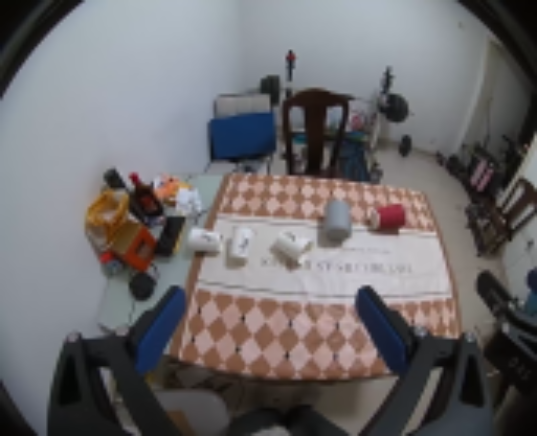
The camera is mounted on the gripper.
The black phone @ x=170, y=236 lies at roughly 60.9 centimeters from the camera.
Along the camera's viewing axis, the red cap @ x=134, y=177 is 53.6 centimeters out.
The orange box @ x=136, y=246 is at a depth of 50.2 centimeters.
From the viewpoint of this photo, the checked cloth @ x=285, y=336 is 45.1 centimeters away.
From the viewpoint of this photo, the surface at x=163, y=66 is 58.8 centimeters away.
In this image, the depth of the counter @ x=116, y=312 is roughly 47.0 centimeters.
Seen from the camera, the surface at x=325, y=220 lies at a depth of 59.8 centimeters.
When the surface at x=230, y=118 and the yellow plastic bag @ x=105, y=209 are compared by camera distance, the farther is the surface at x=230, y=118.
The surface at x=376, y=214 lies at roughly 59.4 centimeters from the camera.
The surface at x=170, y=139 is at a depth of 82.6 centimeters.
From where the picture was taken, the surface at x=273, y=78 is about 155.0 centimeters away.
